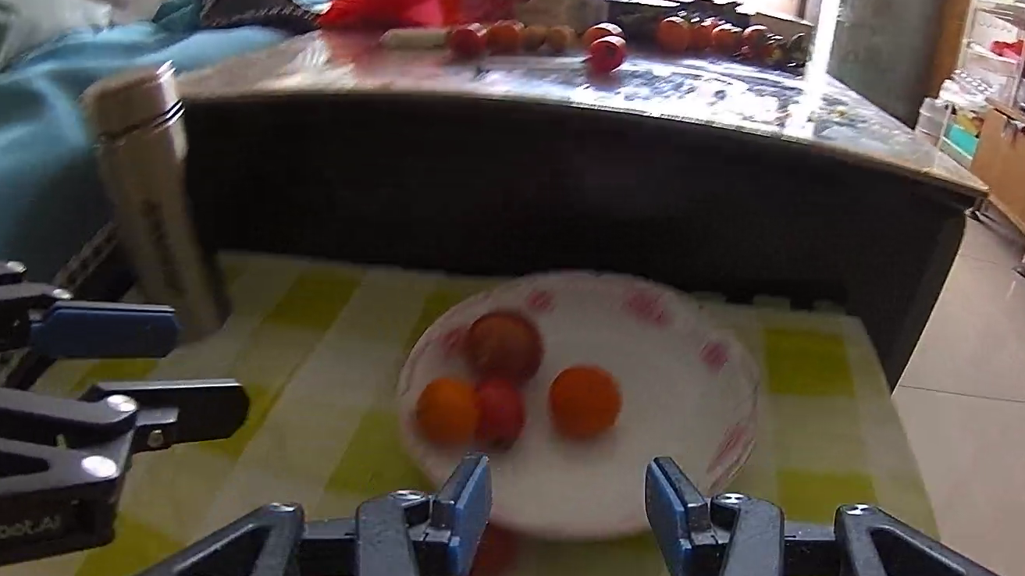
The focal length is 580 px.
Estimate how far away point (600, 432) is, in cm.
29.1
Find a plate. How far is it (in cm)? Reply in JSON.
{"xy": [688, 382], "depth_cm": 31.0}
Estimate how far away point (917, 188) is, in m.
0.31
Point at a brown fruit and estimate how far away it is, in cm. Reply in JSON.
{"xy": [503, 346], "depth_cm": 29.0}
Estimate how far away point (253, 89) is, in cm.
32.8
